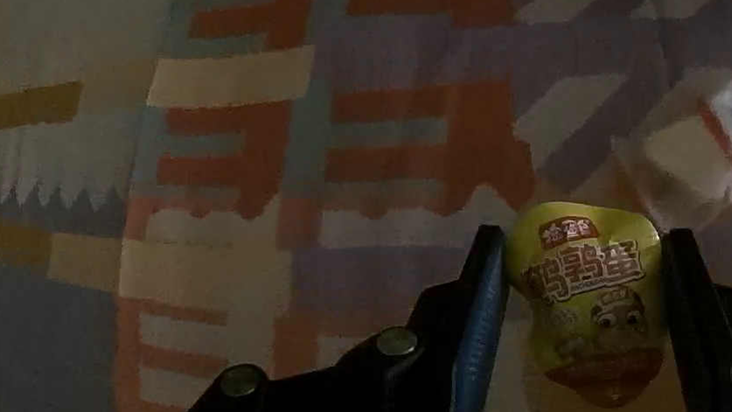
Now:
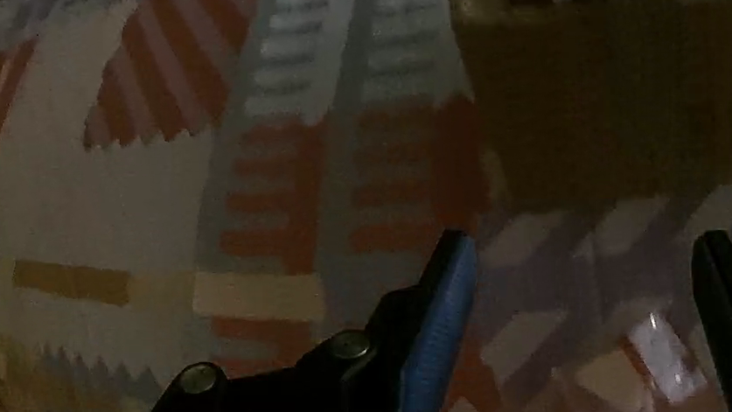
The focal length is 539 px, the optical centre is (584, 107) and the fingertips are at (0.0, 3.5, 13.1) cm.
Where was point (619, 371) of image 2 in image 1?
[696, 142]
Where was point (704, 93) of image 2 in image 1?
out of view
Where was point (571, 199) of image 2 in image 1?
out of view
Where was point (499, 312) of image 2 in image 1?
[540, 78]
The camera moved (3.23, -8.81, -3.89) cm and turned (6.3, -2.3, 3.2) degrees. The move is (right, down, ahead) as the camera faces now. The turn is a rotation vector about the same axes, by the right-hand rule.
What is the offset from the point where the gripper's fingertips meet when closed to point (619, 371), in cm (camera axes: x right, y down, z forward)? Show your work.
Same point in image 1: (696, 142)
Lens distortion: too large to triangulate
Depth by eye ~ 22.1 cm
Right of the camera ~ 1.6 cm
Down from the camera ~ 11.8 cm
Offset = (right, down, depth) - fingertips = (1.6, 11.8, 22.1) - (0.0, 3.5, 13.1) = (1.6, 8.3, 9.0) cm
Would the fingertips close on that exact spot? no
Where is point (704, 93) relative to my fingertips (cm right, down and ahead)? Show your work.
Same point in image 1: out of view, so can't triangulate
Depth by eye ~ 18.2 cm
Right of the camera = (x - centre x) * depth / focal length = (704 - 584) * 18.2 / 539 = 4.1 cm
Down from the camera = (y - centre y) * depth / focal length = (93 - 107) * 18.2 / 539 = -0.5 cm
Offset = (right, down, depth) - fingertips = (4.1, -0.5, 18.2) - (0.0, 3.5, 13.1) = (4.1, -4.0, 5.1) cm
Would the fingertips close on that exact spot? no
